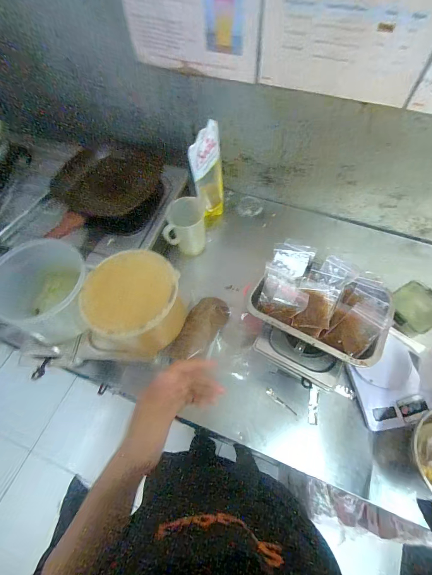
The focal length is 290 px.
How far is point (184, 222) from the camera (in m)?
0.732
